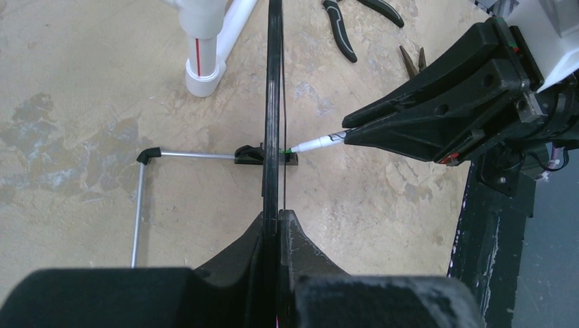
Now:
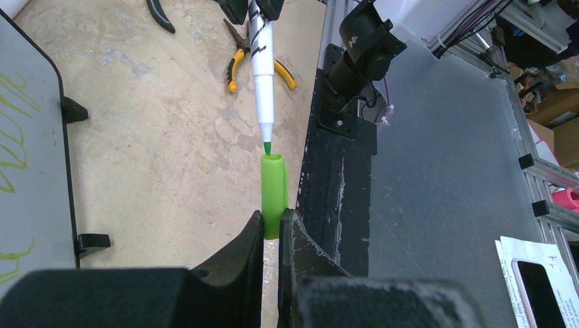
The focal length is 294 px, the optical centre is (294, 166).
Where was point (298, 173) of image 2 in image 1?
[453, 230]
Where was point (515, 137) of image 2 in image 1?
out of view
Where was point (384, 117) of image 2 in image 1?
[544, 173]
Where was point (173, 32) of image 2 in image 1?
[353, 62]
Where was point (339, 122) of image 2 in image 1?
[502, 179]
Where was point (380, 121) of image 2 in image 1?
[540, 178]
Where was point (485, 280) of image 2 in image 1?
out of view
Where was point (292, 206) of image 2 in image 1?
[445, 266]
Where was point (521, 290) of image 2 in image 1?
out of view
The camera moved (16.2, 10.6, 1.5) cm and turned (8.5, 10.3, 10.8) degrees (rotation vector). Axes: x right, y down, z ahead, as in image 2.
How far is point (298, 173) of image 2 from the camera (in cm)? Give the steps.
Match in image 1: (453, 230)
Lens distortion: small
Without the rotation = (453, 230) rotated by (-8.5, -10.3, -10.8) degrees = (407, 245)
Shift in x = 407 - 298 = 109 px
Pixels from centre = 407 - 294 = 113 px
Depth = (focal length × move right - pixels from centre × move ahead) / shift = (294 × 16.2 - 113 × 1.5) / 109 = (4762.8 - 169.5) / 109 = 4593.3 / 109 = 42.1 cm
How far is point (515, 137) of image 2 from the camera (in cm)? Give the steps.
Match in image 1: out of view, so can't triangulate
Depth ≈ 69.6 cm
